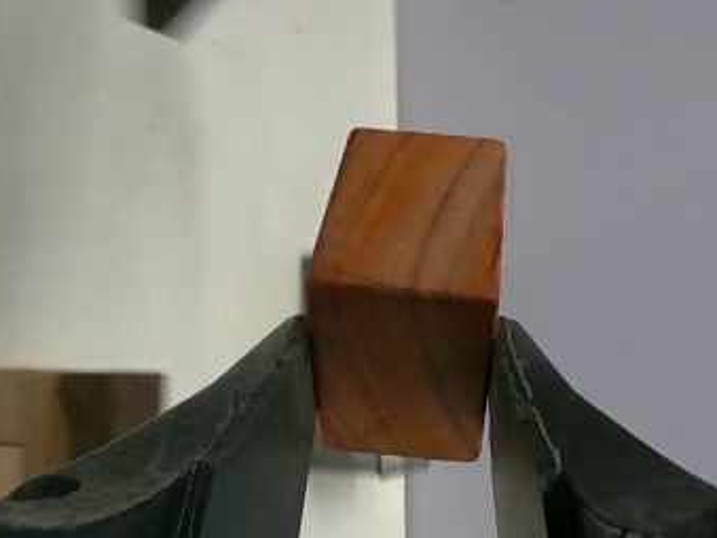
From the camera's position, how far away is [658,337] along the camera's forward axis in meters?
0.631

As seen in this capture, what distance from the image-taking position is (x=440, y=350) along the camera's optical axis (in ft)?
0.430

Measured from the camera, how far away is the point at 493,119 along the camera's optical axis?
2.370 ft

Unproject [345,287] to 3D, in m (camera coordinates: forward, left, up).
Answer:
(0.126, 0.002, -0.003)

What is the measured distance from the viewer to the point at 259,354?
12.5 cm

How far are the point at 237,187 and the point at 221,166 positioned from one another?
0.020 m

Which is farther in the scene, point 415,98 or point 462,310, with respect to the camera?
point 415,98

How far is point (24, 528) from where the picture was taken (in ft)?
0.152

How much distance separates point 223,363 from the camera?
1.716 feet

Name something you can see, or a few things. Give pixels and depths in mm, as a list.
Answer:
- tan block (49,433): 339 mm
- reddish-brown block (407,291): 124 mm

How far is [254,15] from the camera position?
588 mm

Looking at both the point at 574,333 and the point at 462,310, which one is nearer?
the point at 462,310

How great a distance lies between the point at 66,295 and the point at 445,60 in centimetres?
44.4

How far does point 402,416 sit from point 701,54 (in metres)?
0.586

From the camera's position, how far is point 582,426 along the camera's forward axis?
0.093 metres

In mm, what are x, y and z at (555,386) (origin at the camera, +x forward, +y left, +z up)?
(107, -26, -15)

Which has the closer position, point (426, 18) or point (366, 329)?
point (366, 329)

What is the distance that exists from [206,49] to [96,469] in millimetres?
486
